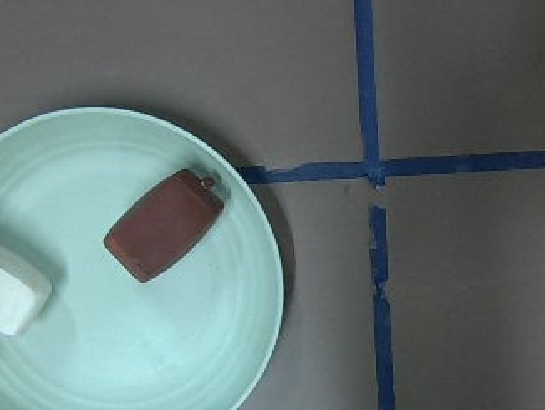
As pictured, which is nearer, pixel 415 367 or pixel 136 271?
pixel 136 271

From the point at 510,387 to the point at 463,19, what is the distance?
8.62 inches

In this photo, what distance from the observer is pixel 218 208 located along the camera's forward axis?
0.42 meters

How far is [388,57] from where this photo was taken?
45.1cm

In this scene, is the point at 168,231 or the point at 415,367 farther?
the point at 415,367

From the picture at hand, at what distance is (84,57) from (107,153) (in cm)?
5.6

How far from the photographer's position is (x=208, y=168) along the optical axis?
17.36 inches

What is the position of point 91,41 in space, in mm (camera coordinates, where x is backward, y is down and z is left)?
(-457, -92, 102)

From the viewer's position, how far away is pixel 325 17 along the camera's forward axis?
1.481ft

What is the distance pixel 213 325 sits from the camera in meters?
0.46

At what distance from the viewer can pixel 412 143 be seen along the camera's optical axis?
45.3 cm

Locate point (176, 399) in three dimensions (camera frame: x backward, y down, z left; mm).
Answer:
(-457, 115, 57)

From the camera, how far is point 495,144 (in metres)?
0.45

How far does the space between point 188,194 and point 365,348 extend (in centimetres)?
14.2

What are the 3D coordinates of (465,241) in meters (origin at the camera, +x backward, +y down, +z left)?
(-0.454, 0.022, -0.114)

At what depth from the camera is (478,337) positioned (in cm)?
45.6

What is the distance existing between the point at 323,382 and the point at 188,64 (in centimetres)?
20.2

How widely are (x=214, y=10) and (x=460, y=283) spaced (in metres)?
0.21

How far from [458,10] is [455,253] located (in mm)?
139

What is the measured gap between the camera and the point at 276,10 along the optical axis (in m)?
0.45
